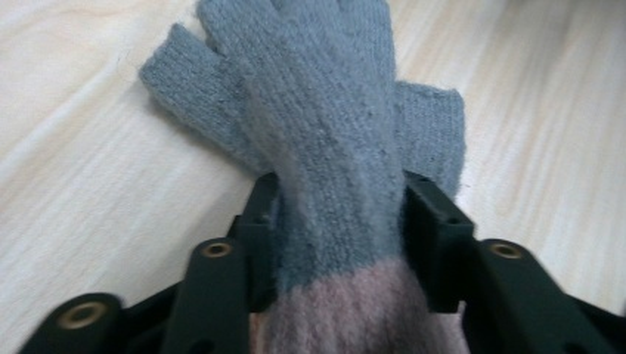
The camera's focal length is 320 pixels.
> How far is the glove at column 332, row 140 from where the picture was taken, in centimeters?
about 8.3 centimeters
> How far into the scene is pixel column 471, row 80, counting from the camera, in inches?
about 5.9 inches
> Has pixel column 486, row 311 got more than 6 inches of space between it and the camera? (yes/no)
no
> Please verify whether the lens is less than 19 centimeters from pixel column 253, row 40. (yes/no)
yes
